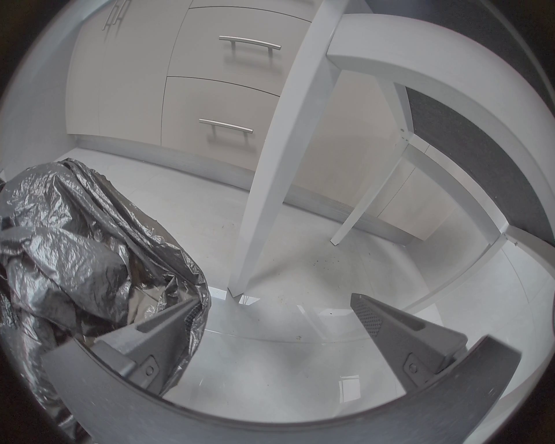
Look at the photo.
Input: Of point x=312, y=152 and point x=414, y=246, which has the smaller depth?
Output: point x=312, y=152
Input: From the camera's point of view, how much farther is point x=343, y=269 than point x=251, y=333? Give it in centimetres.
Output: 19.8 cm
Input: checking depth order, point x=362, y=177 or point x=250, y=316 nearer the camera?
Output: point x=250, y=316
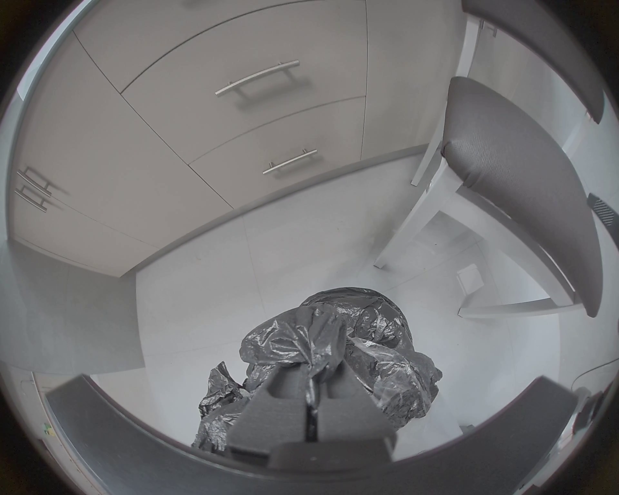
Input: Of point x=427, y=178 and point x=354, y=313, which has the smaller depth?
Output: point x=354, y=313
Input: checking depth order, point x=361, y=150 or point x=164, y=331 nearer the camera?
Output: point x=361, y=150
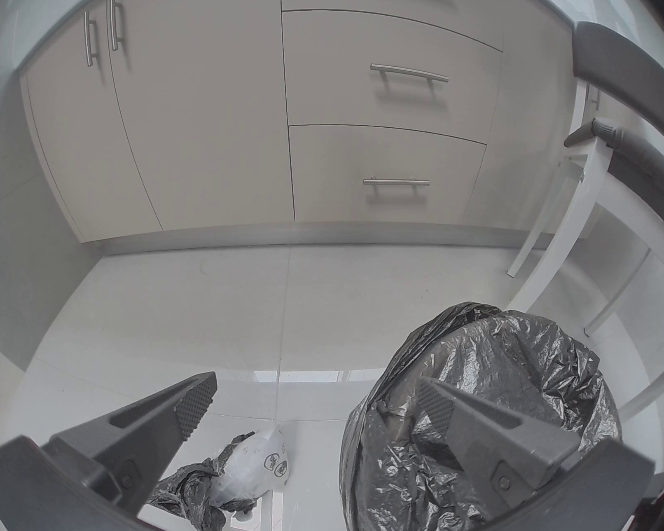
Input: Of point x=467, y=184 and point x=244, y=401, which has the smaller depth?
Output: point x=244, y=401
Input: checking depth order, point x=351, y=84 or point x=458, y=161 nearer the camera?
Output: point x=351, y=84
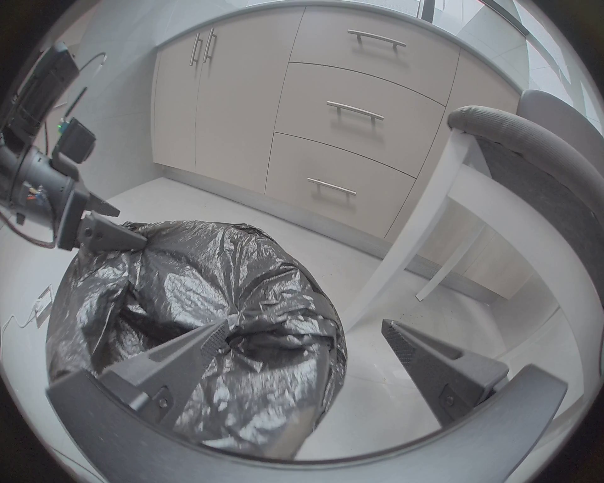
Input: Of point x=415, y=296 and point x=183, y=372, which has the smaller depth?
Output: point x=183, y=372
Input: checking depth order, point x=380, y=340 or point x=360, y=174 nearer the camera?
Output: point x=380, y=340
